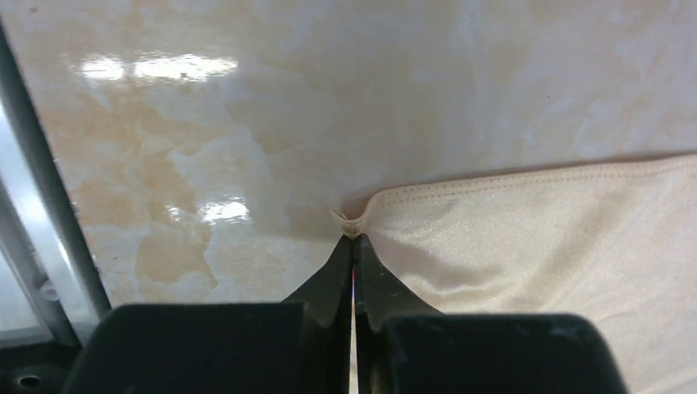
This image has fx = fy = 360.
Operator: Is the camera more than 50 mm away from the spot at <306, 168>? Write 1 for yes and 0 for no.
Robot: 1
Operator: From where the camera stands, is the spot at <551, 258> or the spot at <611, 36> closer?
Robot: the spot at <611, 36>
Operator: Looking at this photo, what's the depth of the spot at <671, 201>?
Robot: 179 mm
Operator: Can you tell if the spot at <532, 24> is more than 290 mm away from the camera? Write 1 for yes and 0 for no.
Robot: 0
Operator: From where this photo was taken, how far away is the spot at <649, 46>?
Robot: 136 mm
Operator: Where along the depth axis is the spot at <207, 158>, counting from the camera?
Robot: 123 mm
Operator: Estimate the true distance between the spot at <551, 258> and the spot at <611, 36>.
Robot: 104 mm
